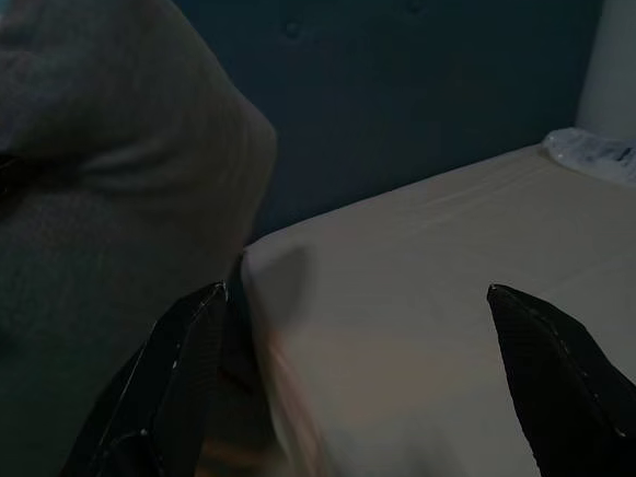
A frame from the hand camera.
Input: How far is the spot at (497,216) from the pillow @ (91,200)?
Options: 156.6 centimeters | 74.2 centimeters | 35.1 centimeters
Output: 74.2 centimeters
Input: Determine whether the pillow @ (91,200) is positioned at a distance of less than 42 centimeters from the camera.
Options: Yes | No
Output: Yes
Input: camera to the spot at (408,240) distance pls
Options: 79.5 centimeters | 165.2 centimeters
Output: 79.5 centimeters
